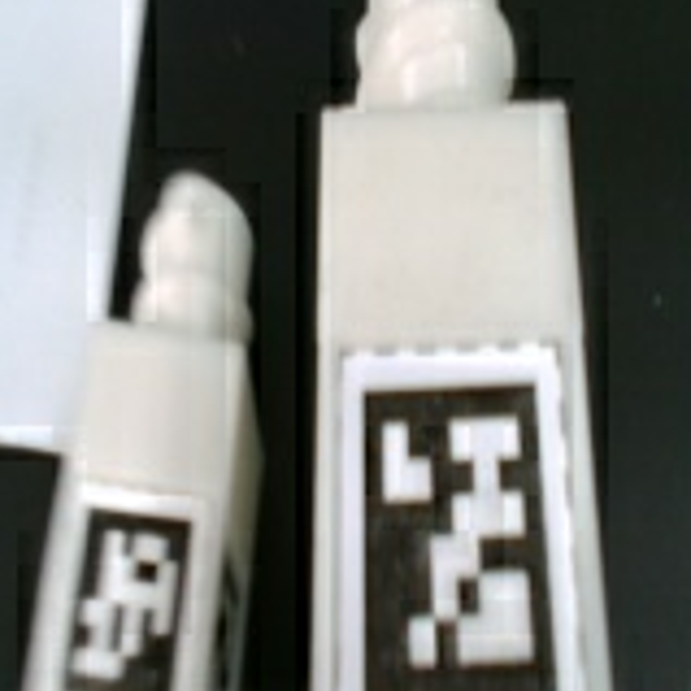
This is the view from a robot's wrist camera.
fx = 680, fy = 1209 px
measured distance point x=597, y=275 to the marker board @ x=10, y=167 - 0.14 m
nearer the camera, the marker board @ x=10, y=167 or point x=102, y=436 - Point x=102, y=436
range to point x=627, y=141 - 0.18 m
